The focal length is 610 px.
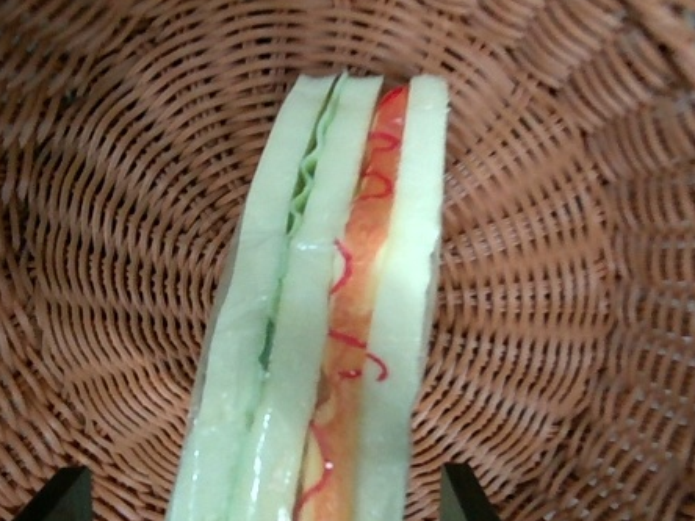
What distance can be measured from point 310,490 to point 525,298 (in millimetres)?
112

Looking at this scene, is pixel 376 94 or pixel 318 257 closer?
pixel 318 257

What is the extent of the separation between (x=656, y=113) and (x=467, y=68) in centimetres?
5.7

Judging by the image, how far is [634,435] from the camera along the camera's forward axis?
205 millimetres

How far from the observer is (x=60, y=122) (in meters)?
0.212

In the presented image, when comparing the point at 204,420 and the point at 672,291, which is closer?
the point at 204,420

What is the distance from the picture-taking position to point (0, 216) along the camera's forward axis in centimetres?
21.9

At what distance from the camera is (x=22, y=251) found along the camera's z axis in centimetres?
22.8

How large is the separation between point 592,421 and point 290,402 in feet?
0.441

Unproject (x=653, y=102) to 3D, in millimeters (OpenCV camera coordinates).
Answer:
(84, -43, 163)

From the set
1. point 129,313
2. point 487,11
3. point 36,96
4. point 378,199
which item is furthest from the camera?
point 129,313

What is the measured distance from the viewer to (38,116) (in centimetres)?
20.8

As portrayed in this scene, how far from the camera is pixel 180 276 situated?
0.225 meters

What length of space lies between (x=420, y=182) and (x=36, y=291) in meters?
0.159

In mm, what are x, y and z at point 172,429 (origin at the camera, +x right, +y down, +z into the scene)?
(-69, 67, 243)

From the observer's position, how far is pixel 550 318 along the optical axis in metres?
0.212

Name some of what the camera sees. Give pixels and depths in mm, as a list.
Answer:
- sandwich [321,366]: 137 mm

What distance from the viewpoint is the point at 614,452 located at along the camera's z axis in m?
0.210
